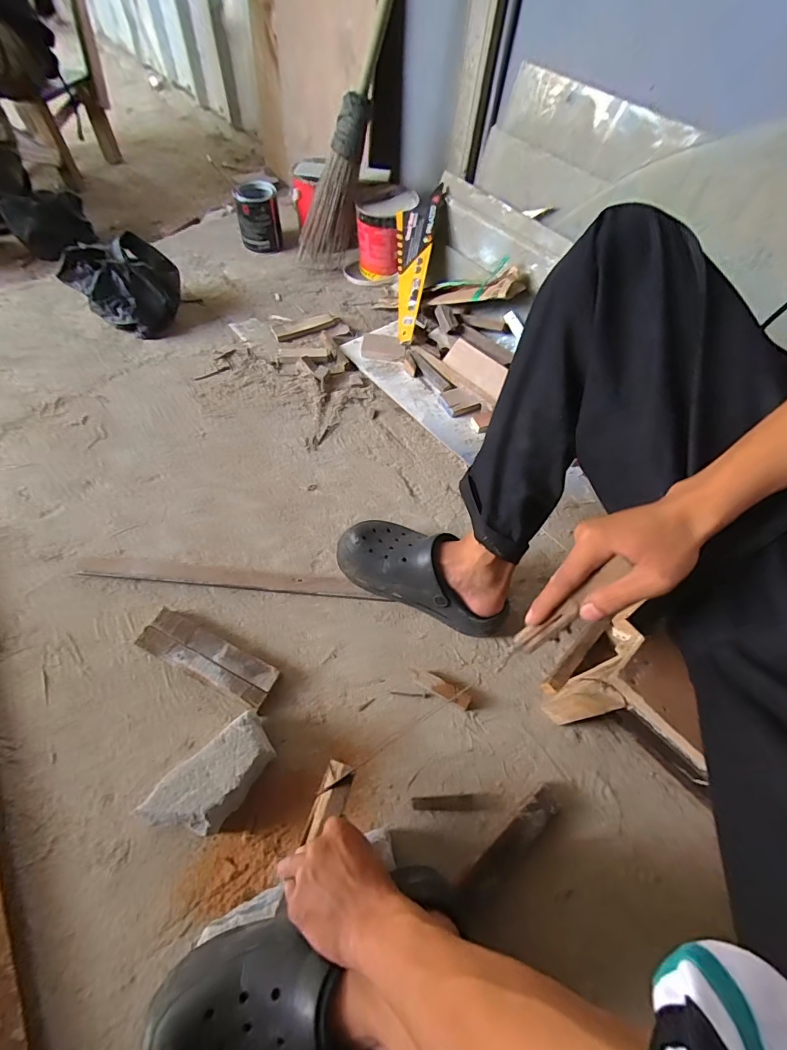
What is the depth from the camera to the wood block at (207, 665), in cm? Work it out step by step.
Edge pixels: (151, 622), (273, 689)
Actual span across the view ≈ 20.0 cm
Apparent span = √((273 - 151)² + (689 - 622)²) = 139 px
Focal length ≈ 420 px
Depth = focal length · actual span / apparent span = 420 · 20.0 / 139 = 60.4 cm
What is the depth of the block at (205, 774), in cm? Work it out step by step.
Edge pixels: (151, 824), (258, 716)
Actual span across the view ≈ 18.5 cm
Apparent span = √((258 - 151)² + (824 - 716)²) = 152 px
Depth = focal length · actual span / apparent span = 420 · 18.5 / 152 = 51.1 cm
